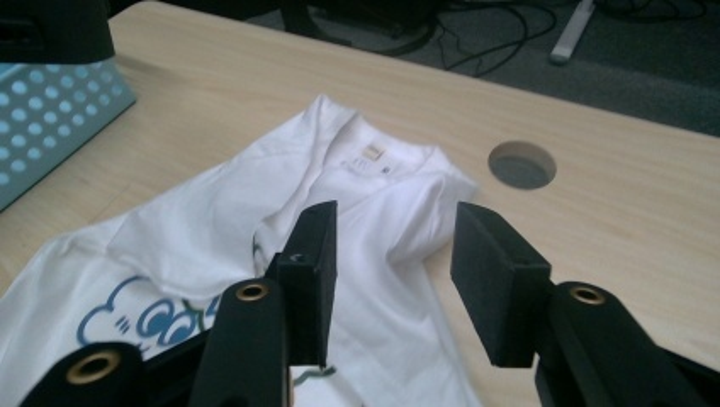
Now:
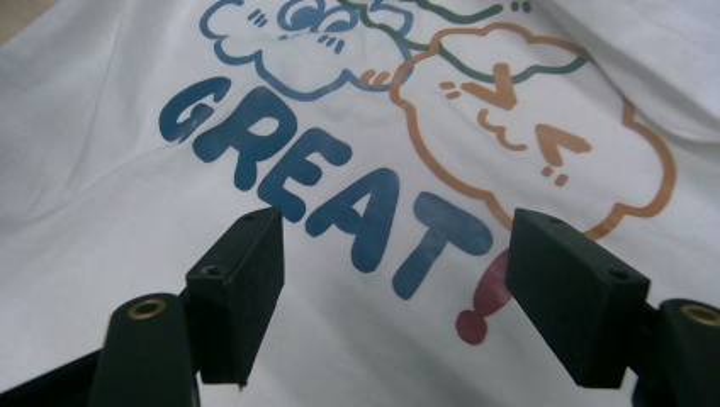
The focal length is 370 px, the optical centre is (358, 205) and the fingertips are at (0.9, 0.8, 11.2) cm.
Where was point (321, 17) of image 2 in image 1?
[169, 323]
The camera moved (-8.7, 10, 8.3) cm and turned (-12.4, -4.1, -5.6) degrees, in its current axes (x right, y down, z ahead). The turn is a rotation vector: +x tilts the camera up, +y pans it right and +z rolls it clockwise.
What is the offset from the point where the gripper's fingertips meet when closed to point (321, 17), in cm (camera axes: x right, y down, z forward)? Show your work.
Match in image 1: (169, 323)
Lens distortion: small
Without the rotation = (169, 323) rotated by (12.4, 4.1, 5.6) degrees = (202, 221)
Parallax in y = 221 - 17 = 204 px
Pixels from centre = 221 - 205 = 16 px
Depth = (focal length * move down - pixels from centre * move ahead) / parallax = (370 * 10 - 16 * 8.3) / 204 = (3700 - 132.8) / 204 = 3567.2 / 204 = 17.5 cm
Right of the camera = (x - centre x) * depth / focal length = (321 - 358) * 17.5 / 370 = -1.8 cm
Down from the camera = (y - centre y) * depth / focal length = (17 - 205) * 17.5 / 370 = -8.9 cm
Offset = (right, down, depth) - fingertips = (-1.8, -8.9, 17.5) - (0.9, 0.8, 11.2) = (-2.7, -9.7, 6.3) cm
Between the fingers? no
